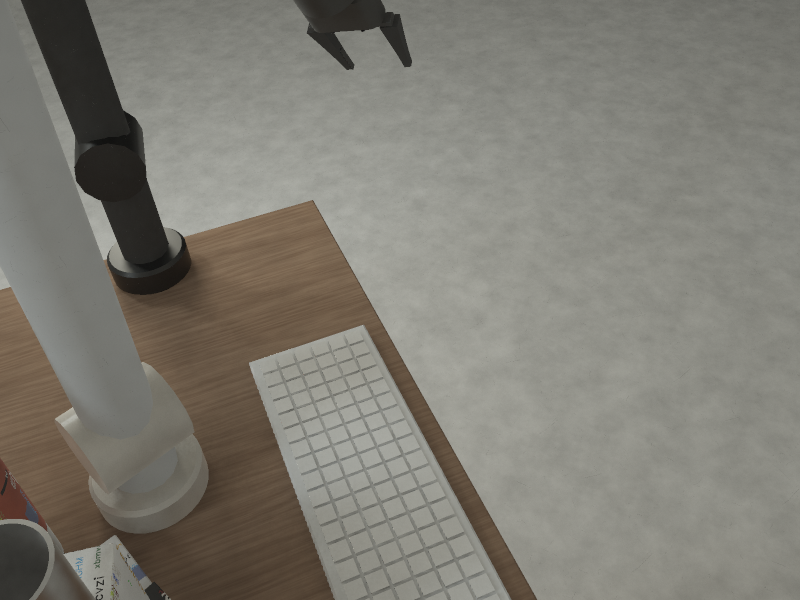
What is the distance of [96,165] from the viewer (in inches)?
32.03

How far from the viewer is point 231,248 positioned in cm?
99.0

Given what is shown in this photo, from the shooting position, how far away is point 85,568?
535 mm

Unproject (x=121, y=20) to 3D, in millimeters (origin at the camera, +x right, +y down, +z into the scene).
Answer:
(-1049, -1053, 2975)

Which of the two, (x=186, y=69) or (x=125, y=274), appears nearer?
(x=125, y=274)

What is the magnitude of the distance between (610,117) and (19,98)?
6.844ft

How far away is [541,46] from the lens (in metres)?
2.628

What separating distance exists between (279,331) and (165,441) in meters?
0.239

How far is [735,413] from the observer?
151.4 centimetres

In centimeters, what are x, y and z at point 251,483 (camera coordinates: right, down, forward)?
(-13.9, 17.2, 73.9)

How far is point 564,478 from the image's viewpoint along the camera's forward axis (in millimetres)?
1433

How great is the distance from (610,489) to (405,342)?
20.69 inches

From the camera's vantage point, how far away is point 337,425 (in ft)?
2.499

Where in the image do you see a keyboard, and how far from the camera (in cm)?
(369,477), 72.0 cm

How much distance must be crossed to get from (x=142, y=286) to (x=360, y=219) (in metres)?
1.127

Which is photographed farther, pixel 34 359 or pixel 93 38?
pixel 34 359

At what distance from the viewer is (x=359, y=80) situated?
2.536 meters

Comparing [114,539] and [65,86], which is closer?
[114,539]
